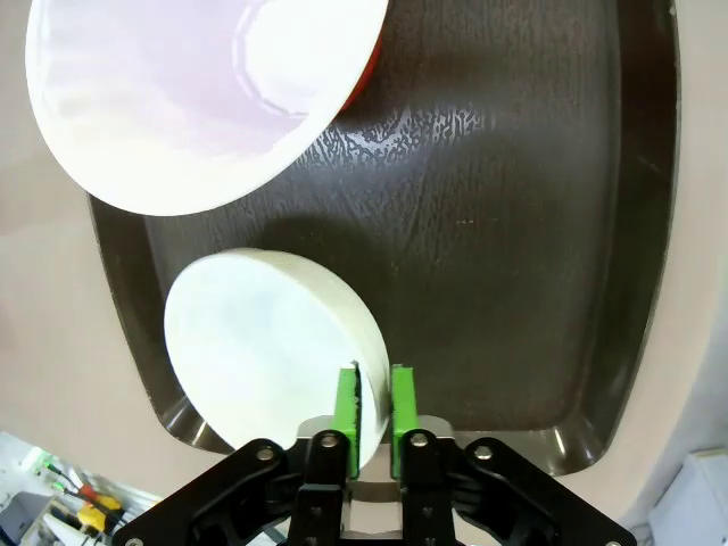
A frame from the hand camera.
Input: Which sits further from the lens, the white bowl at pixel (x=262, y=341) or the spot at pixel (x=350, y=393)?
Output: The white bowl at pixel (x=262, y=341).
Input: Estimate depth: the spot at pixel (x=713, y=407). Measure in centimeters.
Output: About 120.6cm.
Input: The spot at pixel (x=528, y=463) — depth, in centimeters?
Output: About 9.0cm.
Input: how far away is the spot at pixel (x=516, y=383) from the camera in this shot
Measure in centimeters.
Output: About 21.9cm.
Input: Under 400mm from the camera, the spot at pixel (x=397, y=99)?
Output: Yes.
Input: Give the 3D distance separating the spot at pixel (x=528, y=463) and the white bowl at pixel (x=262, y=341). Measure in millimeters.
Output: About 117mm.
